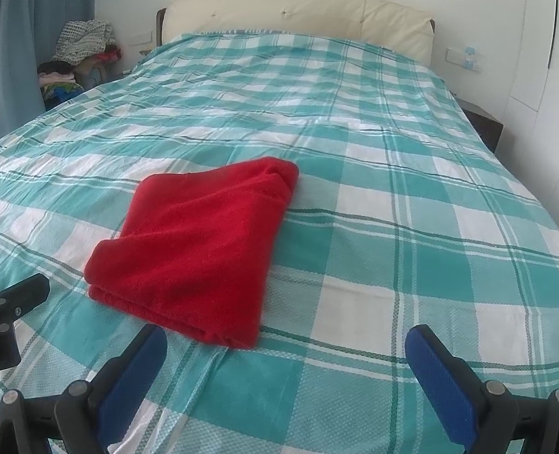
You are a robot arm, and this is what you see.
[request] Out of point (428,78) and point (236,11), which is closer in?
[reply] point (428,78)
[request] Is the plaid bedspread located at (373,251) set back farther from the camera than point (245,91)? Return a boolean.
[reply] false
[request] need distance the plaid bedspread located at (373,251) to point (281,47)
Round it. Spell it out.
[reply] one hundred twenty-six centimetres
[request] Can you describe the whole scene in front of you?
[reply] You are looking across a bed spread with a teal-and-white plaid cover, with a loosely folded red cloth lying on it left of centre. A cream padded headboard stands at the far end against a pale wall, with a pile of clothes and a blue-grey curtain at the far left. Black gripper parts with blue inner surfaces reach in from the bottom corners, and another black piece shows at the left edge.
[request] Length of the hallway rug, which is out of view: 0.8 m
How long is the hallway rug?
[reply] 0.8 m
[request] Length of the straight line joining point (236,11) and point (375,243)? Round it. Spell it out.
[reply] one hundred sixty-two centimetres
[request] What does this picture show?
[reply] A piece of red fabric lies on a bed covered with a teal-and-white plaid cloth, with parts of black grippers at the edges of the view.
